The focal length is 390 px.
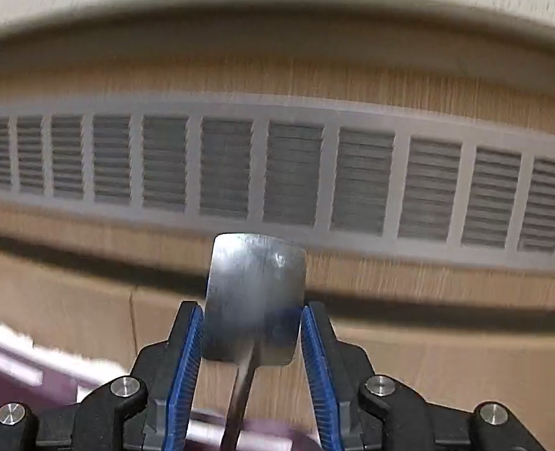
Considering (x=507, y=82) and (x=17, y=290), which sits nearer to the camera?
(x=507, y=82)

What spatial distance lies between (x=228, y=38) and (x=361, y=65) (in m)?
0.073

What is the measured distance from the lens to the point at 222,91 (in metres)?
0.201

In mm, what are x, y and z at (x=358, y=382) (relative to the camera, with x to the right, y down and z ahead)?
(19, 35, 81)

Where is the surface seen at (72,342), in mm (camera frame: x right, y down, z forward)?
(-168, 99, 279)

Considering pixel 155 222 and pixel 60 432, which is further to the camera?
pixel 155 222

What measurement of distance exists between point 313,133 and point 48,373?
0.178m

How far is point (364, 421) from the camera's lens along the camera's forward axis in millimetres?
72

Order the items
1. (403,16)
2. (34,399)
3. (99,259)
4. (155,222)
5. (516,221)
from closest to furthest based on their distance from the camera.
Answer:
(34,399) < (403,16) < (516,221) < (155,222) < (99,259)

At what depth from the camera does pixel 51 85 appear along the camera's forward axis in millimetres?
214

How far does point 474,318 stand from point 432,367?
4.2 centimetres

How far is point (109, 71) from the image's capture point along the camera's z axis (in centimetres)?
20.6

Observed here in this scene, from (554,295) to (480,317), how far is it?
0.180ft

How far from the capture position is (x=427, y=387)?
0.773 ft

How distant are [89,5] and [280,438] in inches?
9.29

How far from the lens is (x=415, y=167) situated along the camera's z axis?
0.196 m

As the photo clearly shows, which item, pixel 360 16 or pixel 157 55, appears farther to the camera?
pixel 157 55

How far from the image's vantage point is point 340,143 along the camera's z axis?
0.200 m

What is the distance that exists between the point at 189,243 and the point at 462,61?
7.42 inches

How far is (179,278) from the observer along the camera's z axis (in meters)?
0.248

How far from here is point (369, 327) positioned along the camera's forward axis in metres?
0.231

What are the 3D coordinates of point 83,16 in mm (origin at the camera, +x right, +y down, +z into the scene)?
(-116, -126, 188)

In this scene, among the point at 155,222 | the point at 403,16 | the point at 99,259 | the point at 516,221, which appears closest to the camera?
the point at 403,16
